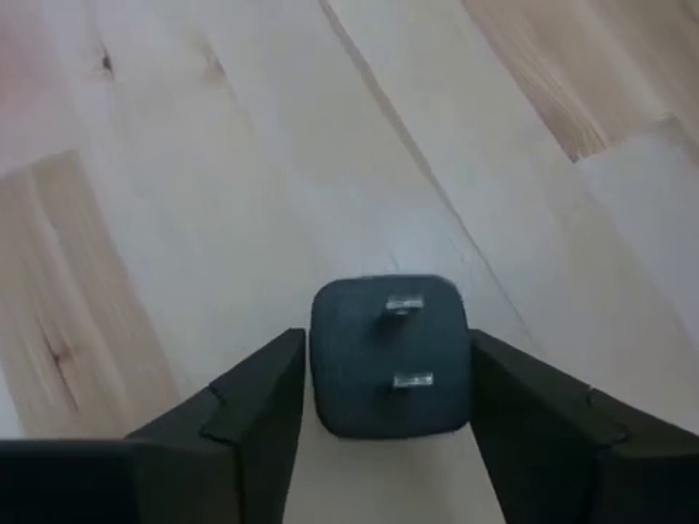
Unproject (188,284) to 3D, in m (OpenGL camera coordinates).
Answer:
(-0.046, -0.006, -0.133)

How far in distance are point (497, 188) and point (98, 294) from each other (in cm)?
12.3

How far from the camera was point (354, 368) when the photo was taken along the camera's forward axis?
0.301 ft

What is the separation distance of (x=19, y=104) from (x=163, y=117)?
0.045m

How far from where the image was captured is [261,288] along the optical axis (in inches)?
5.30

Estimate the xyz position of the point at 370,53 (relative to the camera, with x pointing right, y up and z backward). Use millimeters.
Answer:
(7, 71, -161)

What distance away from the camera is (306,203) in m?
0.143

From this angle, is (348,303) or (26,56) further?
(26,56)

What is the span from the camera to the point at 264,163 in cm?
14.6

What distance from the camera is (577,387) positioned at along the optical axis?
0.076 m

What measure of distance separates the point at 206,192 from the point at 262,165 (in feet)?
0.063

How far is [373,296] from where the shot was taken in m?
0.096

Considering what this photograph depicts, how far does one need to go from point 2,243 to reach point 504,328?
0.147m

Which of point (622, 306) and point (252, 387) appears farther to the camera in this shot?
point (622, 306)

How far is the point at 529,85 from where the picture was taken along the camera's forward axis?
16.2 centimetres

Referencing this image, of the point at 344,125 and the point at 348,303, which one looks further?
the point at 344,125

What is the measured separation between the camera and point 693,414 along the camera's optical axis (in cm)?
13.4

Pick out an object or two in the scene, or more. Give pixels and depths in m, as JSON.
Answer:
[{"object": "small black cube", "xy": [391, 357], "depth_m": 0.092}]
